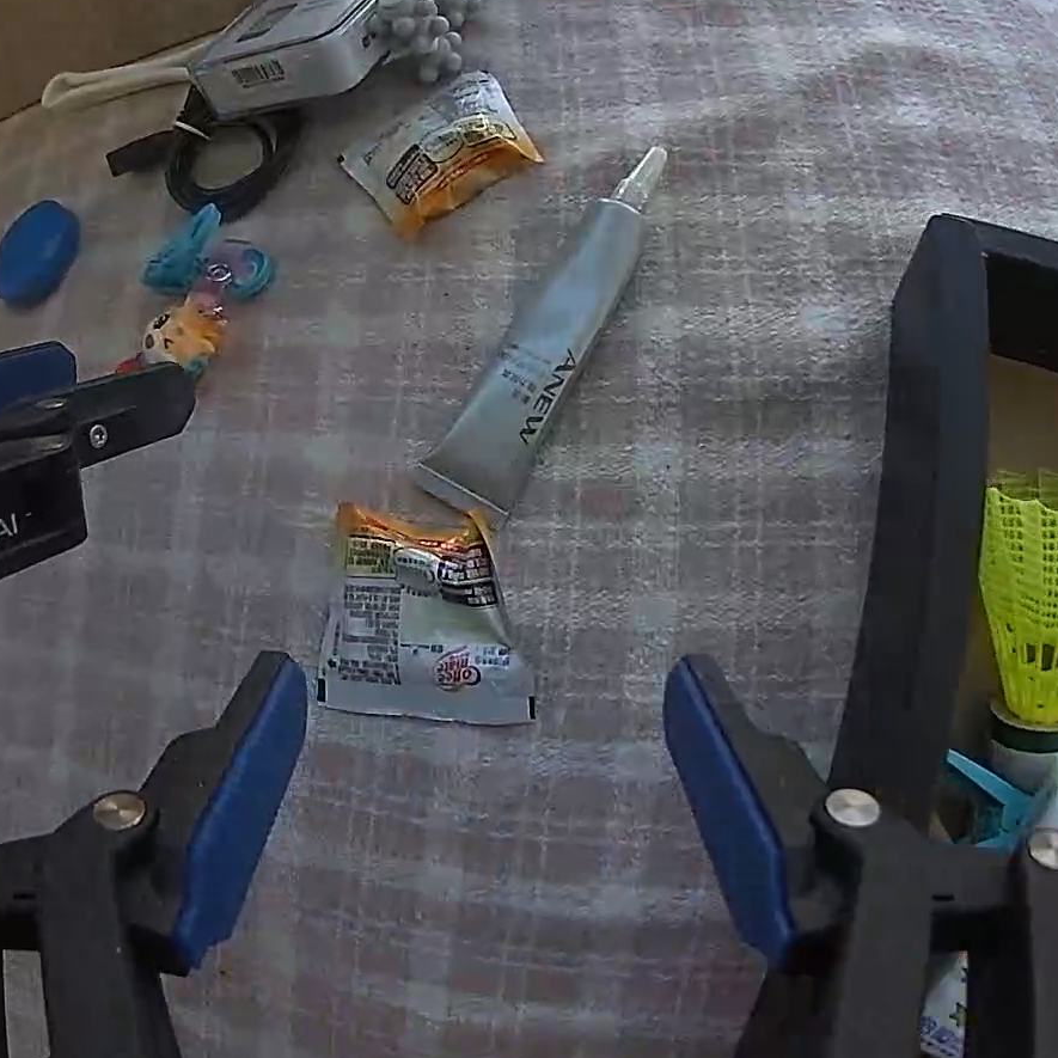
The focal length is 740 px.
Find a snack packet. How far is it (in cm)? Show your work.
Location: (424, 617)
Edge pixels: (424, 720), (438, 530)
Apparent size = sqrt((438 - 424)**2 + (720 - 530)**2) = 191 px
True size ~ 5.2 cm
Distance from the camera = focal length * true size / apparent size = 740 * 5.2 / 191 = 20.1 cm
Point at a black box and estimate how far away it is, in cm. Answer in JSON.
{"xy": [936, 396], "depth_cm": 13.8}
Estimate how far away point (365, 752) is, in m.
0.195
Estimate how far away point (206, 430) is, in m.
0.233
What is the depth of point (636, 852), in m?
0.171
